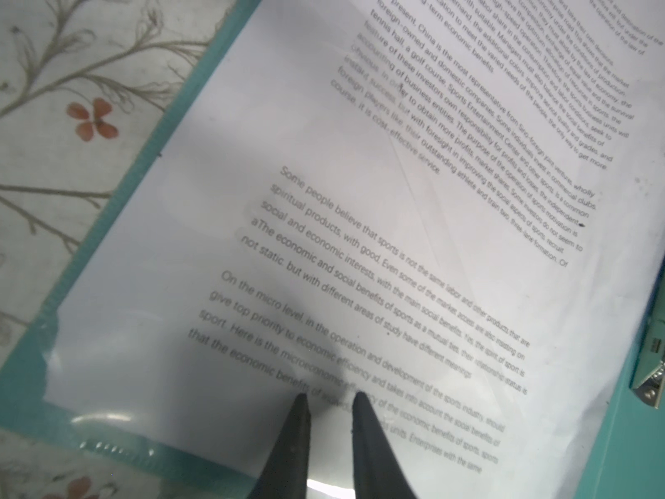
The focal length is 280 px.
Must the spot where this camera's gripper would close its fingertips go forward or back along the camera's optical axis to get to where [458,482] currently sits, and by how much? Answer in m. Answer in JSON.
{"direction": "forward", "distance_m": 0.023}

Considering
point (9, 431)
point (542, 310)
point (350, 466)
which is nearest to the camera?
point (9, 431)

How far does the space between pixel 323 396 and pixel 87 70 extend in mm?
121

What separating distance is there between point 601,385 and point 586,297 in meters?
0.045

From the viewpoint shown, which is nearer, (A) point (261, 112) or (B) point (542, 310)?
(A) point (261, 112)

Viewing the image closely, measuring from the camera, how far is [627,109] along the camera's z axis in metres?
0.158

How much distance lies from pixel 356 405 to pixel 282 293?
0.134 feet

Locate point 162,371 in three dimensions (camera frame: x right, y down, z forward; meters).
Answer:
(-0.052, 0.035, 0.084)

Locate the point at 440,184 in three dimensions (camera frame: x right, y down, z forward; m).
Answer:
(0.045, -0.025, 0.118)

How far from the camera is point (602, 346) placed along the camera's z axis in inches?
5.84

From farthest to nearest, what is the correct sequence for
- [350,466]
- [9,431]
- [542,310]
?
[542,310], [350,466], [9,431]

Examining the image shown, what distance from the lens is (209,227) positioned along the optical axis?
0.089 m

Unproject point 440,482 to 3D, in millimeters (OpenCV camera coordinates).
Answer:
(44, 89, 114)

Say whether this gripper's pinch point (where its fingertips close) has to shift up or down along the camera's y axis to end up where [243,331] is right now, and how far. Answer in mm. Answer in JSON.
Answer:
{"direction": "up", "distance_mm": 26}

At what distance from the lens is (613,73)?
0.511 ft

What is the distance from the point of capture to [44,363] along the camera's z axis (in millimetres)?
76

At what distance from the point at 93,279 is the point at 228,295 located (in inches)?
1.46

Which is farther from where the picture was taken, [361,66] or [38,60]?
[361,66]

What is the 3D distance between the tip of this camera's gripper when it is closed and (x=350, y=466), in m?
0.026

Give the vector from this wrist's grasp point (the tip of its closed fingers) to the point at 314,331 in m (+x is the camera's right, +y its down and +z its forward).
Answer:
(-0.005, -0.024, 0.005)

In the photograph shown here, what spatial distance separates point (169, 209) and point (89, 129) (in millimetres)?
30

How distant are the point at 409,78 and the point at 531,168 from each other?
7.3 cm

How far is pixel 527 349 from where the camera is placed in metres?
0.131

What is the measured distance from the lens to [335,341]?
10.2cm

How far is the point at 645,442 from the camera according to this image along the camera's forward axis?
161 millimetres

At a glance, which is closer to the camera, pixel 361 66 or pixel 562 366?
pixel 361 66

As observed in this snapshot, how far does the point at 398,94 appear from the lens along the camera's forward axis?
0.112m
